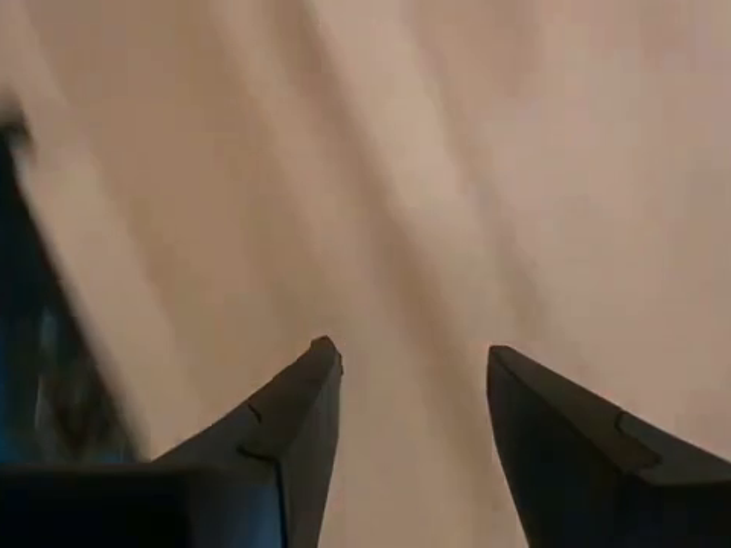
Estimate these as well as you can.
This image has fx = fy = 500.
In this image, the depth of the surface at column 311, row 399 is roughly 75 millimeters.
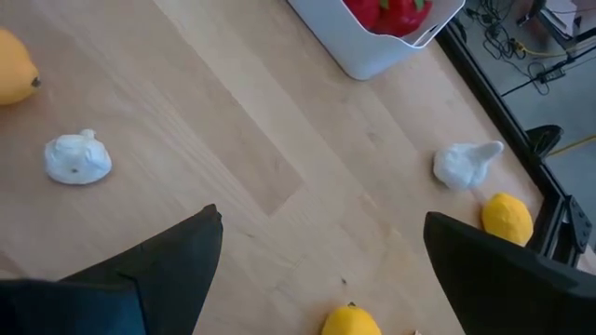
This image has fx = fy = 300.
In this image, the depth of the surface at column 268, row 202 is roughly 263 millimeters.
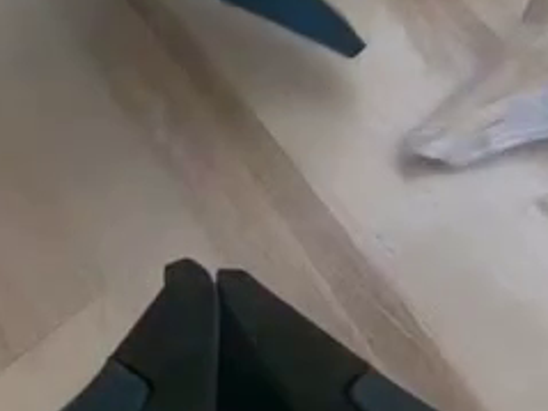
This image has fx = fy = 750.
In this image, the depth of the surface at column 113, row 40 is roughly 165 millimeters.
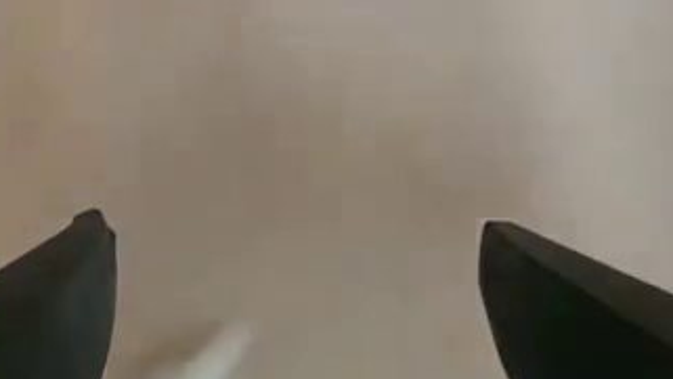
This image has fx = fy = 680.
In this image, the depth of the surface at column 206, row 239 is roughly 208 millimeters.
